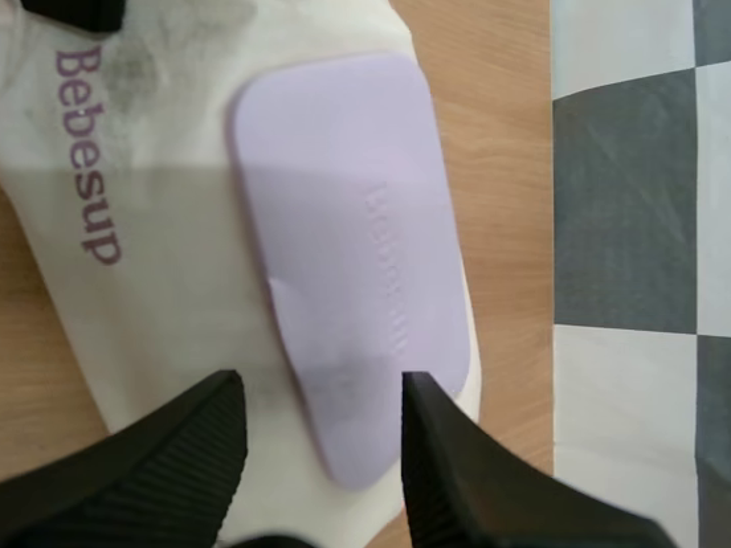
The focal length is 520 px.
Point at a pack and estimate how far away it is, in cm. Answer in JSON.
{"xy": [156, 191], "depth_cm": 11.9}
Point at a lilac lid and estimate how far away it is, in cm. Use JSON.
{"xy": [355, 258], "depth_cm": 14.3}
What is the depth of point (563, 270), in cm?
34.9
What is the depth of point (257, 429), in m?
0.137
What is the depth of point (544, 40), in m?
0.357
